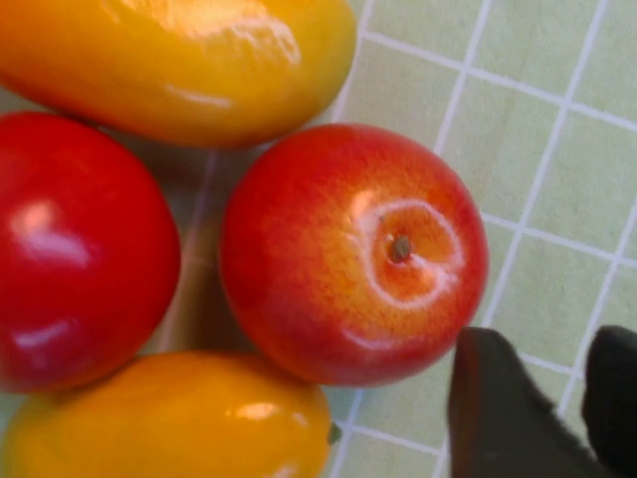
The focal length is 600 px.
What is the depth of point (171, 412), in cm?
18.7
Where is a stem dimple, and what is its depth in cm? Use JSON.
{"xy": [401, 246], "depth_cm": 16.3}
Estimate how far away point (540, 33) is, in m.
0.218
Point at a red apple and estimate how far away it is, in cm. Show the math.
Location: (354, 254)
Edges: (275, 360), (429, 150)
Size in the image = √((429 - 275)² + (360 - 150)²) = 260 px
Physical size ≈ 7.6 cm
Distance = focal length × physical size / size in the image = 600 × 7.6 / 260 = 17.5 cm
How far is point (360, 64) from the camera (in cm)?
21.8
